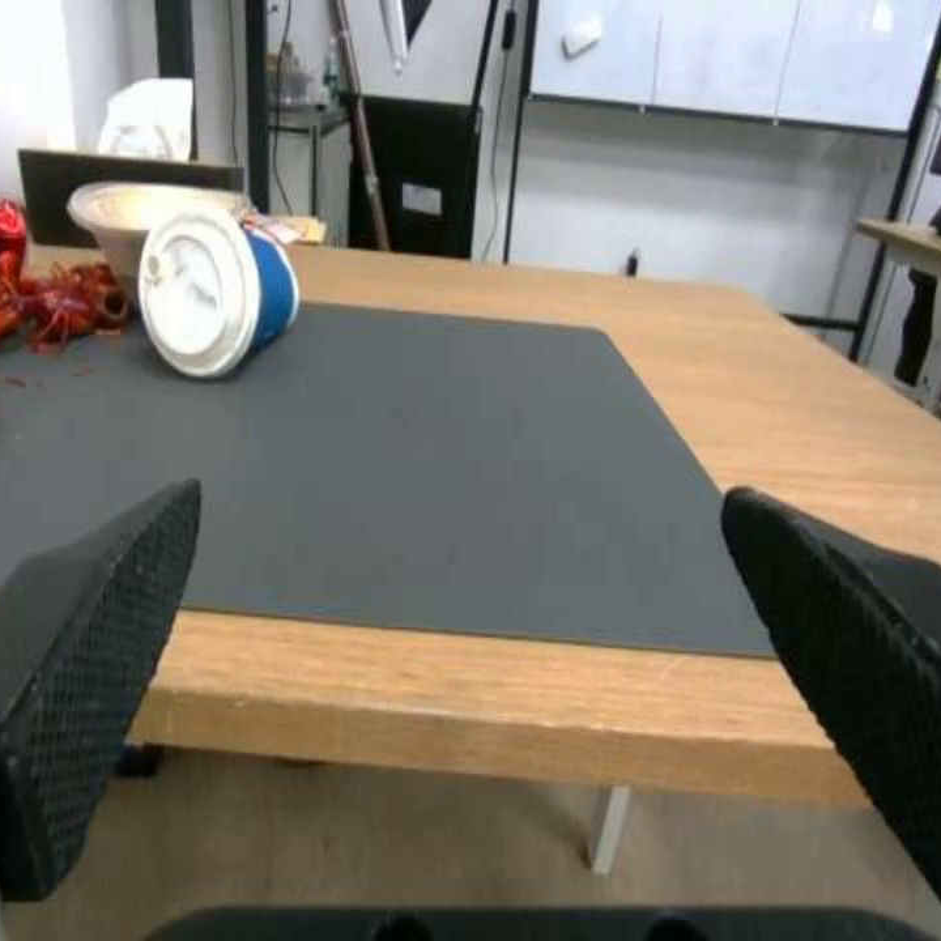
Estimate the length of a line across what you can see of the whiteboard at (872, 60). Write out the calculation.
Real size ≈ 49.8 cm
Opposite edges: (791, 52), (925, 66)
Size in pixels = sqrt((925 - 791)^2 + (66 - 52)^2) = 135 px
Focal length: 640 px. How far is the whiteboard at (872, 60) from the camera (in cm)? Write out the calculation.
Depth = focal length * real size / size in pixels = 640 * 49.8 / 135 = 236.1 cm
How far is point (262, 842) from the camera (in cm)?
106.5
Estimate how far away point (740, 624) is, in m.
0.272
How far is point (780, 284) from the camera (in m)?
2.930
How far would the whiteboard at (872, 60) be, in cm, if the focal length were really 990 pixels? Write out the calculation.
Depth = focal length * real size / size in pixels = 990 * 49.8 / 135 = 365.2 cm
